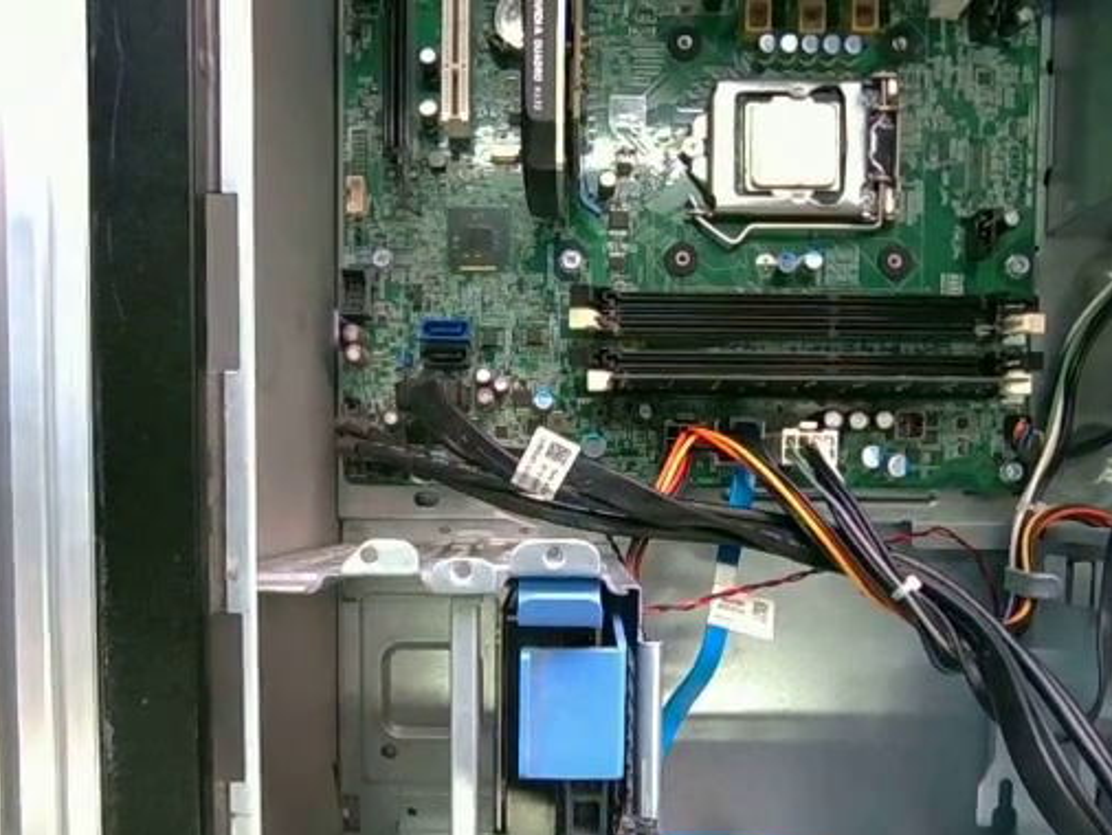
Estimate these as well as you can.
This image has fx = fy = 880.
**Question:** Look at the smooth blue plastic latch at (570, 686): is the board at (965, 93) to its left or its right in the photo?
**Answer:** right

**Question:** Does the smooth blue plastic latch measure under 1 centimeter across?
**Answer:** no

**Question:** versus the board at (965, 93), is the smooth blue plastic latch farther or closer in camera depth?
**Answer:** closer

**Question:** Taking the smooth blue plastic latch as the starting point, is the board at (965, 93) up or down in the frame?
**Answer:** up

